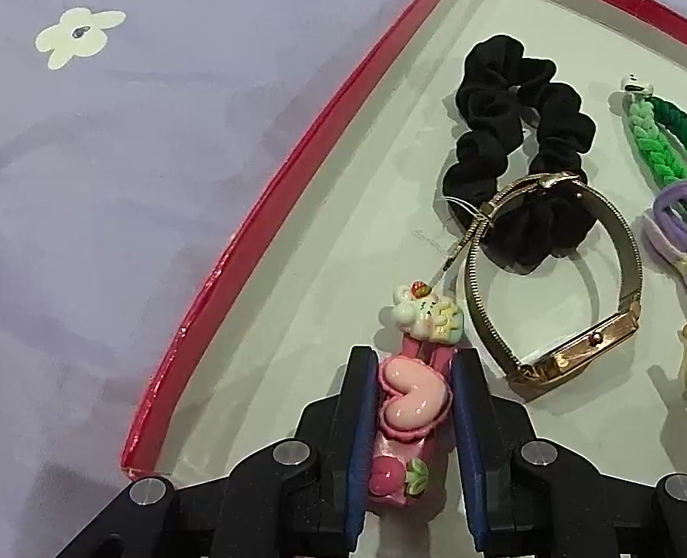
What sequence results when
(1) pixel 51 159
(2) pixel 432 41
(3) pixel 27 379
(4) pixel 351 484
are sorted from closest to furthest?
(4) pixel 351 484, (3) pixel 27 379, (1) pixel 51 159, (2) pixel 432 41

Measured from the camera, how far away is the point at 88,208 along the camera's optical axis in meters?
0.14

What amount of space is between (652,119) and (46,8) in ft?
0.96

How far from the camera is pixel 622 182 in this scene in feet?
0.54

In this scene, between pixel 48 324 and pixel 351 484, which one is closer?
pixel 351 484

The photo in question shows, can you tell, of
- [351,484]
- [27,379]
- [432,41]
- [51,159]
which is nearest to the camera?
[351,484]

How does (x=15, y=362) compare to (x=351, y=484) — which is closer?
(x=351, y=484)

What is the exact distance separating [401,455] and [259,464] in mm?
43

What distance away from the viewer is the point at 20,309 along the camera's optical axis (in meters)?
0.12

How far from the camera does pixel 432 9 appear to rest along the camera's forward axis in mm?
179

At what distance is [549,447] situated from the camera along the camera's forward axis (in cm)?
7.8

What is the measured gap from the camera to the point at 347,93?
141mm

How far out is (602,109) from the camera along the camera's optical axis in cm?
18.0

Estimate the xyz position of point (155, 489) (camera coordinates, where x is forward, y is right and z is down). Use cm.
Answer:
(7.4, -3.4, 3.7)

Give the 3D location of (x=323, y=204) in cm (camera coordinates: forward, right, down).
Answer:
(15.1, -0.6, -2.4)

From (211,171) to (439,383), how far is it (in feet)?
0.32

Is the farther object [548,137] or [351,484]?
[548,137]

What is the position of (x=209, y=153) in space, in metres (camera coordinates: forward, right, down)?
(0.153, -0.046, -0.041)

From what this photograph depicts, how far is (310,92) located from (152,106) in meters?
0.06

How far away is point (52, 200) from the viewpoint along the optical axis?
0.14 metres

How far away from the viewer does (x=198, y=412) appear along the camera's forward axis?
0.12 m

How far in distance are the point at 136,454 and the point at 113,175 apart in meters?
0.10

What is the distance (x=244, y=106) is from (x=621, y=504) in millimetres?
162
